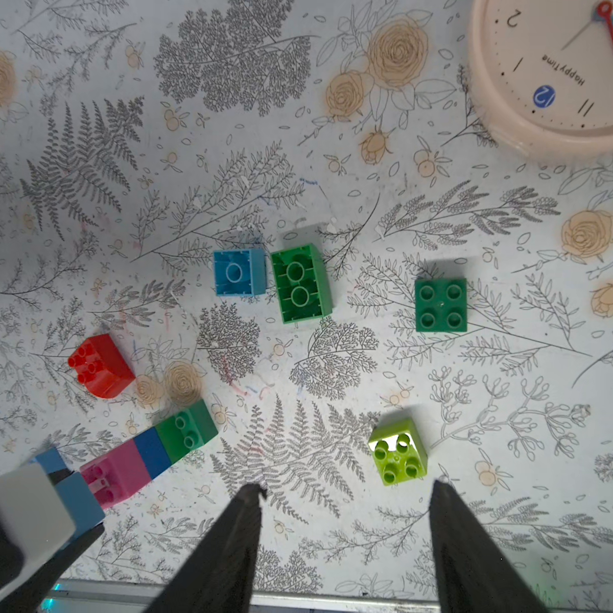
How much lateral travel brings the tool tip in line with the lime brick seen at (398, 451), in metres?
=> Right 0.034 metres.
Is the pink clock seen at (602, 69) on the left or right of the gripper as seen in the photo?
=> Right.
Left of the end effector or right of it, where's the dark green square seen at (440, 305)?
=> Right.
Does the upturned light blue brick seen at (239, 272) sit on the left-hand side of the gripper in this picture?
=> Yes.
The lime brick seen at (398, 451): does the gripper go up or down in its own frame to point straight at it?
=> Down.
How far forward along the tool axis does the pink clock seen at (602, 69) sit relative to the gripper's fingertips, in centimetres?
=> 14.4 centimetres.
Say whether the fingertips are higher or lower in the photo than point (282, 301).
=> Lower.
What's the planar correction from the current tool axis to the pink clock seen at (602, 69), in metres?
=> Right 0.128 metres / up 0.110 metres.
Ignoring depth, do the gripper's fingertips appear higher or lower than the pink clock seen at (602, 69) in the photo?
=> Lower.
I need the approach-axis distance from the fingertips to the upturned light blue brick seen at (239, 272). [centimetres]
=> 17.5 centimetres.
